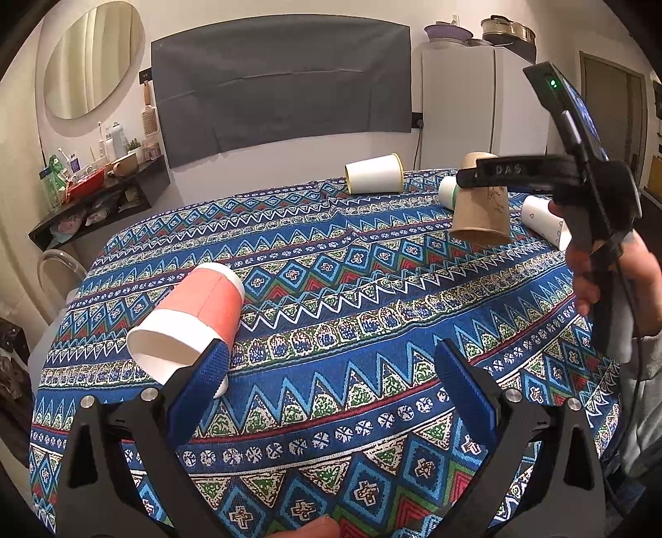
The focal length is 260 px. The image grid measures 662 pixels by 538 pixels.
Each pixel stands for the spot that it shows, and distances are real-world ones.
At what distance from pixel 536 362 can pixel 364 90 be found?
1194mm

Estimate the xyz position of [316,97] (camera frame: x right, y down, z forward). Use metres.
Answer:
(-0.058, -0.737, 0.908)

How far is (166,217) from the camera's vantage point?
39.4cm

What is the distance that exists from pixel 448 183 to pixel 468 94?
835 millimetres

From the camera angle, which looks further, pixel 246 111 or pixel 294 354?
pixel 246 111

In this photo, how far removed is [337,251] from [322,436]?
0.668 feet

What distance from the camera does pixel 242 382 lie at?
16.6 centimetres

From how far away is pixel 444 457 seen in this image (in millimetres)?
113

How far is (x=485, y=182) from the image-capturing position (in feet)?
0.518

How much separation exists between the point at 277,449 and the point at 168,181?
3.658 ft

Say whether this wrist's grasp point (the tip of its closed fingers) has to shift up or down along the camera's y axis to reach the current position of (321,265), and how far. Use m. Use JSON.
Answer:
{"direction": "up", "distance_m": 0.039}

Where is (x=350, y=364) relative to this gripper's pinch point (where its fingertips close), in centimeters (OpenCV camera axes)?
(1.5, 3.5, 4.7)

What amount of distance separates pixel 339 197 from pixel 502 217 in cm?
27.8

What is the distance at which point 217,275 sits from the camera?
182mm

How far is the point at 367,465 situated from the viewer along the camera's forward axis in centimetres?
11.7

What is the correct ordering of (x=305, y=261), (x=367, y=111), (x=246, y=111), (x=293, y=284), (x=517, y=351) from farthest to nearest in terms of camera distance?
(x=367, y=111)
(x=246, y=111)
(x=305, y=261)
(x=293, y=284)
(x=517, y=351)

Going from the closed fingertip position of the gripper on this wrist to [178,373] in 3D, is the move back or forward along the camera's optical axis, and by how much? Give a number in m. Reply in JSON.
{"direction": "back", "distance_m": 0.051}

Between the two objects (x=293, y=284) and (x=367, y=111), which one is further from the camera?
(x=367, y=111)

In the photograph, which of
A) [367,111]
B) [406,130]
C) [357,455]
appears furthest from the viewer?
[406,130]

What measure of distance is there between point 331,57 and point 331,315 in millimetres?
1116

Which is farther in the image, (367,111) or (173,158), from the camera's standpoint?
(367,111)

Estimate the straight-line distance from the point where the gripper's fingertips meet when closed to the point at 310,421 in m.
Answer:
0.065

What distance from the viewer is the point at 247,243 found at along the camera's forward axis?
1.035ft

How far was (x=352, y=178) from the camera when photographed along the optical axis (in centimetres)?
40.3

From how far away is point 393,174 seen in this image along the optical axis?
395 mm

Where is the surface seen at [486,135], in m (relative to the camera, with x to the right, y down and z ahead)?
(0.630, -0.540, 0.783)

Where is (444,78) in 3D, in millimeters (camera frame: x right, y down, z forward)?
(532, -890, 848)
